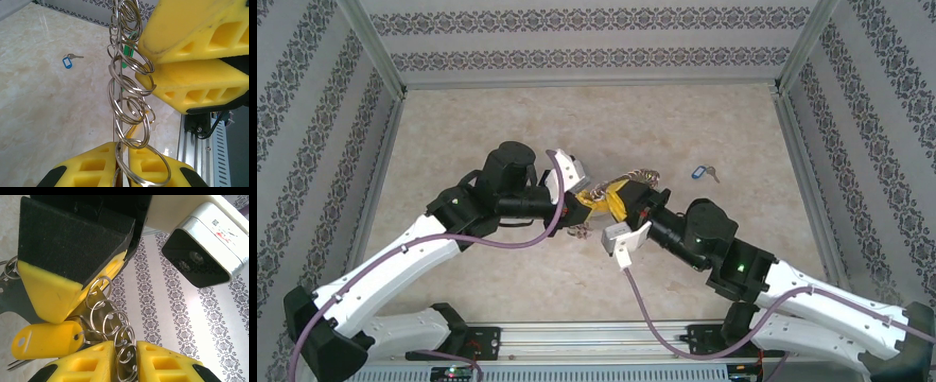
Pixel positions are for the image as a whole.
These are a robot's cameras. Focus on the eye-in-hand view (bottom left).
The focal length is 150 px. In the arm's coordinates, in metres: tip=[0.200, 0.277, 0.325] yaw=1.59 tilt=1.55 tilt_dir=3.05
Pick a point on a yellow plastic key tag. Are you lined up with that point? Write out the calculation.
Yellow plastic key tag: pixel (46, 339)
Going straight down, the gripper lands at: (125, 348)
Offset right in the image ≈ -0.017 m
Offset up in the image ≈ 0.000 m
Image right, in the arm's axes = (cos(yaw), sin(yaw)) = (cos(1.59), sin(1.59)) = (-0.019, 1.000)
Image up, in the arm's axes = (-sin(yaw), cos(yaw)) = (-1.000, -0.019)
Move = offset right × image right + offset up × image up = -0.017 × (-0.019, 1.000) + 0.000 × (-1.000, -0.019) = (0.000, -0.017) m
Target = tip + move = (0.200, 0.277) + (0.000, -0.017) = (0.200, 0.260) m
Distance to move = √(0.000² + (-0.017)²) = 0.017 m
Lined up (within 0.02 m)? 0.017 < 0.02, so yes
